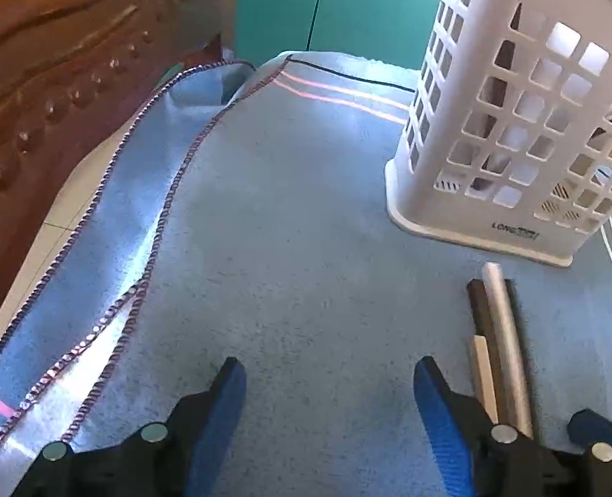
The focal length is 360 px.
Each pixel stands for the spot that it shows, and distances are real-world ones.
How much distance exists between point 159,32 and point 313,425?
173mm

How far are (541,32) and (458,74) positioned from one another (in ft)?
0.131

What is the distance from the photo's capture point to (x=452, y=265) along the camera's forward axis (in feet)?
0.562

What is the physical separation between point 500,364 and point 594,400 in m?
0.067

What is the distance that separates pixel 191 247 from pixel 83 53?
8.8 centimetres

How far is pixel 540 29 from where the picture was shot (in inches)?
3.67

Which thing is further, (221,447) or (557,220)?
(557,220)

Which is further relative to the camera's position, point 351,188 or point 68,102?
point 351,188

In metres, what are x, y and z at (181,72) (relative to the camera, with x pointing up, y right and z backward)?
(0.115, -0.082, -0.202)

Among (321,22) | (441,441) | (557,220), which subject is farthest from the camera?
(321,22)

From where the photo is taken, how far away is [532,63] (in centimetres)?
10.4

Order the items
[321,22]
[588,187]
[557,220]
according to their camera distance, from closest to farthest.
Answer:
[588,187]
[557,220]
[321,22]

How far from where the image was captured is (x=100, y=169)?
161mm

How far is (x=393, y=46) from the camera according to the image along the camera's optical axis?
3.373 ft

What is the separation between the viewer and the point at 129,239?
5.84 inches

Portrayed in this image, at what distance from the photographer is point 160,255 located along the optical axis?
133mm

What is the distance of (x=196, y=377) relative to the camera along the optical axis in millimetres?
113

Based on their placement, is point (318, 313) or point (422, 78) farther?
point (422, 78)

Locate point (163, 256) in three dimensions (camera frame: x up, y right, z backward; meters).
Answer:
(-0.002, -0.057, -0.133)

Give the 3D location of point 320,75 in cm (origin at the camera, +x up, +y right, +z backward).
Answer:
(13.0, 0.9, -24.7)

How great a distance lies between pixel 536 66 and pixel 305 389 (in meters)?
0.154

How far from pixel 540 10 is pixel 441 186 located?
98mm

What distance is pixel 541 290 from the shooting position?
0.168m
